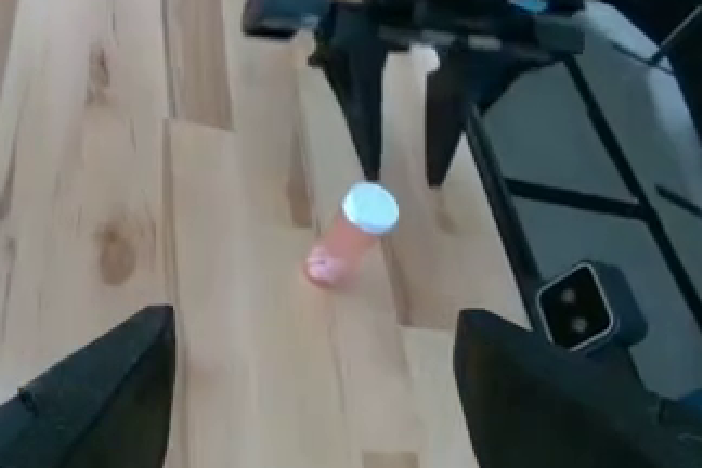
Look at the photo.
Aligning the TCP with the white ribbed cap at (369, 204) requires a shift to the right.
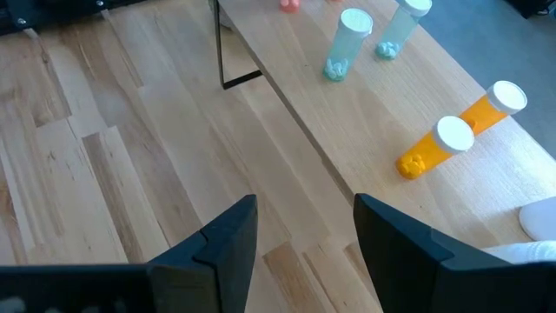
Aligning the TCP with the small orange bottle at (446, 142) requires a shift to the right.
